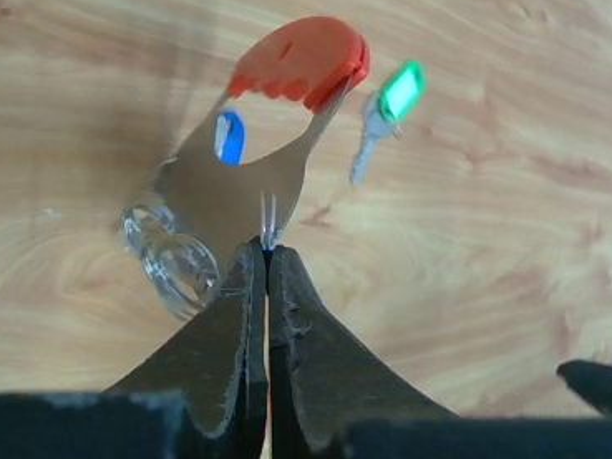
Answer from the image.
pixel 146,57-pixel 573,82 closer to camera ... pixel 146,57
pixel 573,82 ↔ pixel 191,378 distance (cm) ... 59.1
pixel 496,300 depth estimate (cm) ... 54.0
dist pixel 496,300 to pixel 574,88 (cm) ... 20.2
